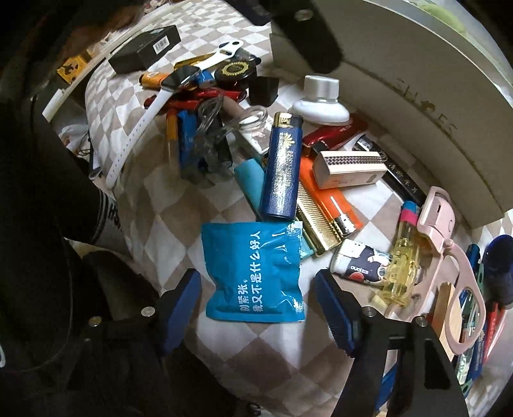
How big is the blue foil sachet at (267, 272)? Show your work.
Actual span ≈ 5.9 cm
Edge pixels: (208, 274), (300, 271)
Span in the image = √((300 - 208)² + (274 - 271)²) = 92 px
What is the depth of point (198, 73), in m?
0.172
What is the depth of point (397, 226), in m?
0.126
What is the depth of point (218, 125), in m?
0.157
